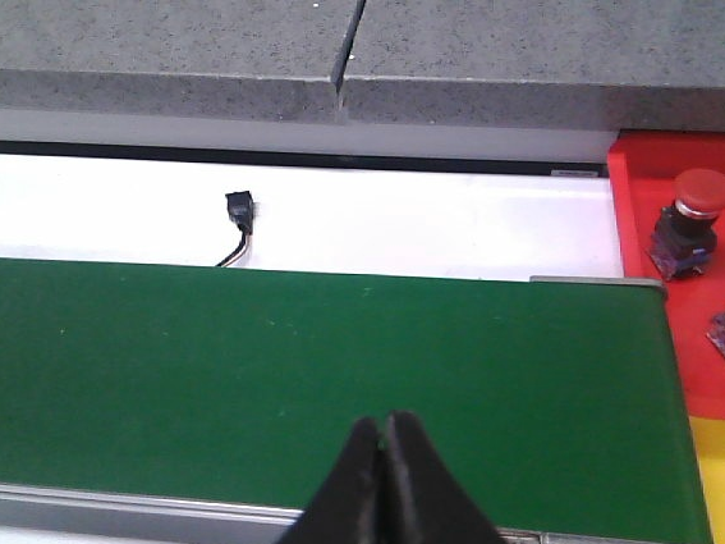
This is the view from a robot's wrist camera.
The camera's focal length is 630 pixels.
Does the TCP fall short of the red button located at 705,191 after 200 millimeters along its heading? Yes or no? Yes
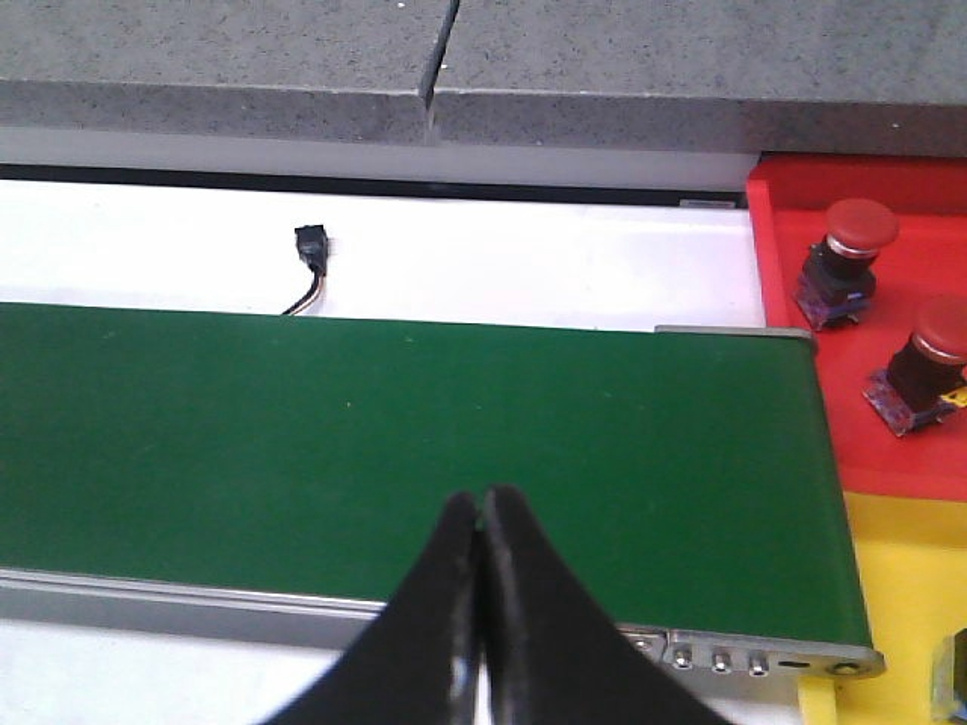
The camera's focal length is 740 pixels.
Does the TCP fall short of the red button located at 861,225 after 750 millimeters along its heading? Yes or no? No
